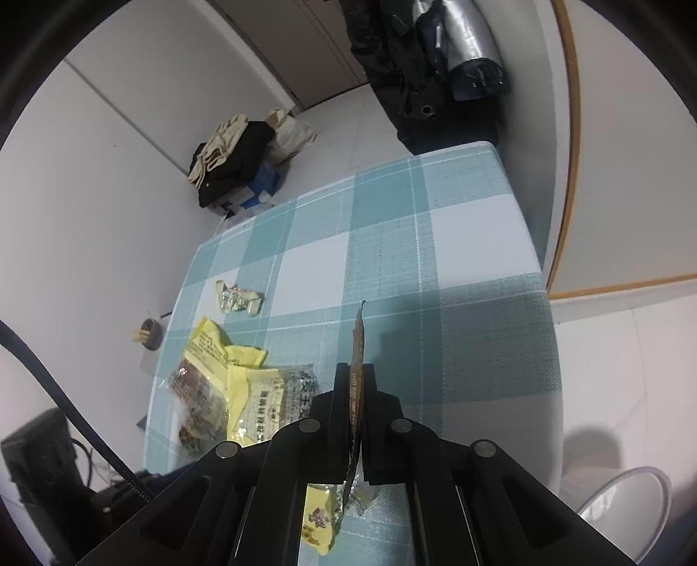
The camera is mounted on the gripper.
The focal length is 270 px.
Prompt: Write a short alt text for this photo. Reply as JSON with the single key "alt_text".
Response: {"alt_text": "A black gripper holds a thin brown object above a table with a teal and white checked covering and yellow snack packets."}

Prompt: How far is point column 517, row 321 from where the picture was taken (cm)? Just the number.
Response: 12.7

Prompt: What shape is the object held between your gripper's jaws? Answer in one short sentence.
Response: It is long and thin, tapering to a point at the top.

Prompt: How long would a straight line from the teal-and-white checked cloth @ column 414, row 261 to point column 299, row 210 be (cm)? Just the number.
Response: 15.8

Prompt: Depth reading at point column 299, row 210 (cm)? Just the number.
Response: 27.6

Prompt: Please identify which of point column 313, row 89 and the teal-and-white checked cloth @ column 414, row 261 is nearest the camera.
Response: teal-and-white checked cloth @ column 414, row 261

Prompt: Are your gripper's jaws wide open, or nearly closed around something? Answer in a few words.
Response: Nearly closed around something

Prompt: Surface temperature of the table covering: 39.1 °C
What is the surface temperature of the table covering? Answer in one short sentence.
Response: The surface temperature of the table covering is 39.1 °C.

